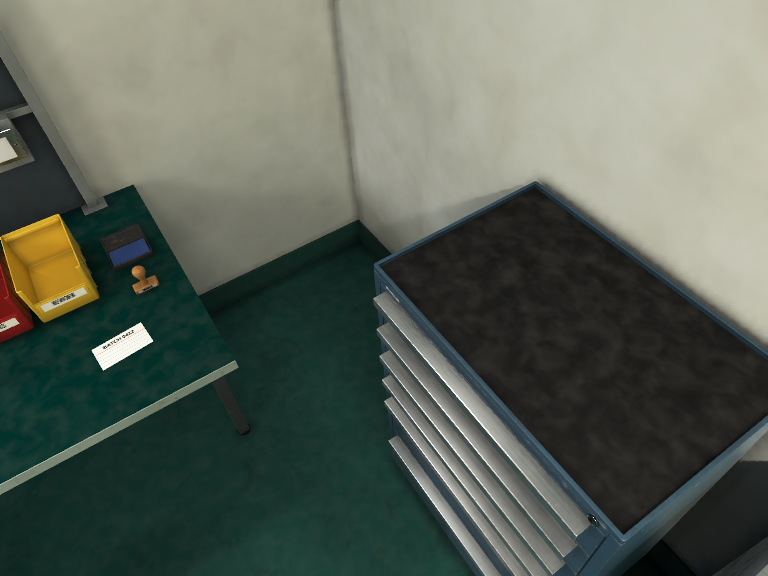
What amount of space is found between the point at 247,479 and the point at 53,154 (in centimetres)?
116.3

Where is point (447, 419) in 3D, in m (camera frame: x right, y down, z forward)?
(0.127, 0.264, 1.151)

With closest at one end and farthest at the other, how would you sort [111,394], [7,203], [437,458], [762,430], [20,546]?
1. [762,430]
2. [111,394]
3. [437,458]
4. [7,203]
5. [20,546]

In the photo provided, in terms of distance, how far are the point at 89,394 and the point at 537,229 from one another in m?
1.07

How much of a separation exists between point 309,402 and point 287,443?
172 mm

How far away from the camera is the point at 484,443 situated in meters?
1.10

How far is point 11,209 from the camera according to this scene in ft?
5.31

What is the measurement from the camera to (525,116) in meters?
1.31

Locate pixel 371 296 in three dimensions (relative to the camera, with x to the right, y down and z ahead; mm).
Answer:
(-53, 36, 2420)

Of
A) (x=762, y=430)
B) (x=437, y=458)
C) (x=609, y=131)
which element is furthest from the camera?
(x=437, y=458)

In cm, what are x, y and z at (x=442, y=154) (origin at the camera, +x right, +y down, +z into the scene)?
(17.3, -39.5, 169.6)

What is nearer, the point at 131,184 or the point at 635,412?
the point at 635,412

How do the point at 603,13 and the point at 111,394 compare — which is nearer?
the point at 603,13

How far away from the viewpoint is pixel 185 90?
69.25 inches

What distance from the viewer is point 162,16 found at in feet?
5.22

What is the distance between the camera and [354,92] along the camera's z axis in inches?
79.24

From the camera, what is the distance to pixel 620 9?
3.217 feet

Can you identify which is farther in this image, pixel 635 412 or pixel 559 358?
pixel 559 358

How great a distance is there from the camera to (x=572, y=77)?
3.737 ft

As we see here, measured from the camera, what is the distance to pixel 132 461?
199.4cm

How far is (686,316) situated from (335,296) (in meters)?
1.55

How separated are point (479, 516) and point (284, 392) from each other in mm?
1015

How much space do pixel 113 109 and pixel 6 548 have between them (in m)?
1.42
